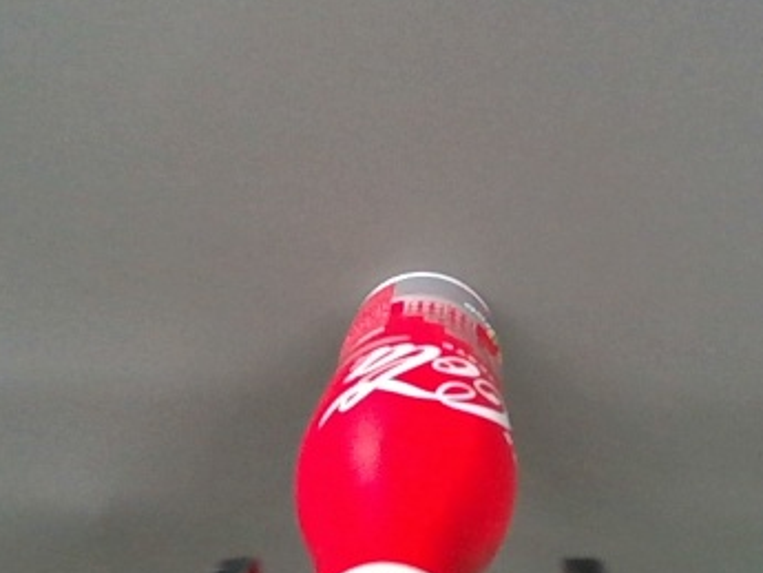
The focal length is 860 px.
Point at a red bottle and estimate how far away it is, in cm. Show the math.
Position in the image: (405, 485)
Edge pixels: (302, 526), (503, 534)
Size in the image = sqrt((503 - 302)**2 + (534 - 526)**2) = 201 px
Real size ~ 4.3 cm
Depth = focal length * real size / size in the image = 860 * 4.3 / 201 = 18.4 cm
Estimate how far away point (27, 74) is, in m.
0.277
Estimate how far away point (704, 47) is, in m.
0.280
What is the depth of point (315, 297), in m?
0.300
